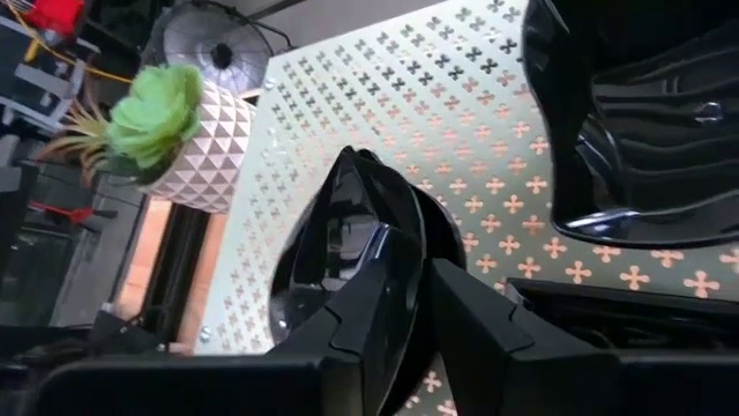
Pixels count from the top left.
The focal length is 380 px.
Depth of the potted plant located at (173, 132) from the viewer, in metres?
0.32 metres
In this picture, how far from the camera is the spot at (20, 311), in metres?
2.68 metres
The spot at (494, 260) to the potted plant located at (173, 132), how far, in metres?
0.29 metres
